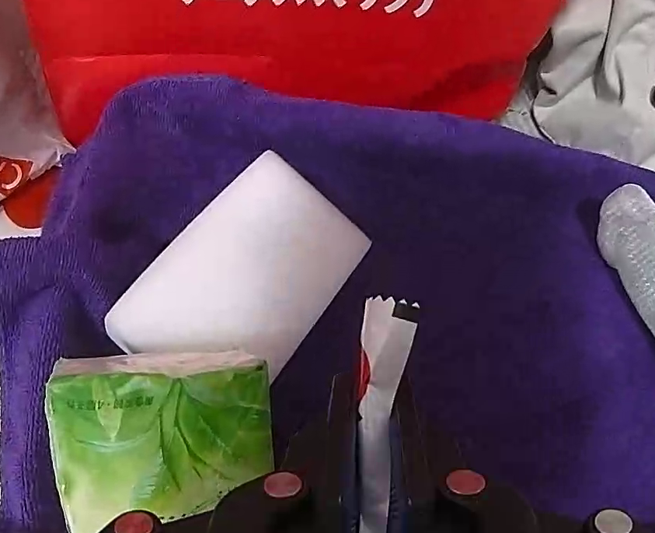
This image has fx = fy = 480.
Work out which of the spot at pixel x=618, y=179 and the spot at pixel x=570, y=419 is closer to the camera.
spot at pixel x=570, y=419
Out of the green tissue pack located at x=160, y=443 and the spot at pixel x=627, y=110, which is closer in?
green tissue pack located at x=160, y=443
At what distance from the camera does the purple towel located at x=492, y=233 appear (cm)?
21.4
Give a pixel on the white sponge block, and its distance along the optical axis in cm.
x=237, y=264, 14.0 cm
